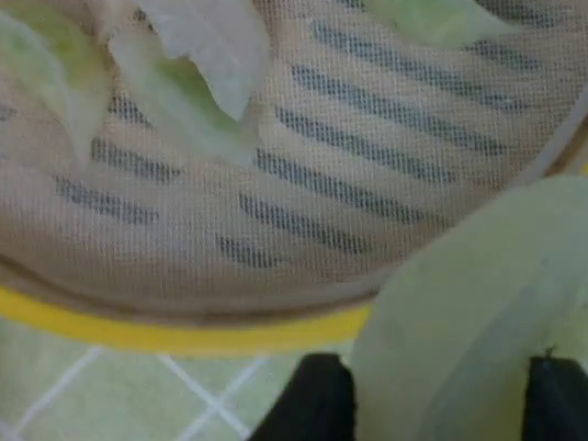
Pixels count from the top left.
Work out whether the pale green dumpling at (x=511, y=269) or the point at (x=34, y=20) is the more distant one.
Options: the pale green dumpling at (x=511, y=269) | the point at (x=34, y=20)
-> the point at (x=34, y=20)
Let me know the depth of the point at (x=200, y=33).
Options: 0.46 m | 0.79 m | 0.26 m
-> 0.26 m
As seen in the photo, which lies farther from the camera: the point at (x=187, y=142) or the point at (x=500, y=335)?
Options: the point at (x=187, y=142) | the point at (x=500, y=335)
-> the point at (x=187, y=142)
what depth is the point at (x=145, y=171) at
Options: 0.15 m | 0.26 m
-> 0.26 m
What's the distance from my viewpoint to the point at (x=465, y=9)?
Options: 0.12 m | 0.26 m | 0.56 m | 1.18 m
-> 0.26 m
what is distance of the point at (x=184, y=146) to the camera
Options: 0.26 m | 0.40 m | 0.17 m
-> 0.26 m
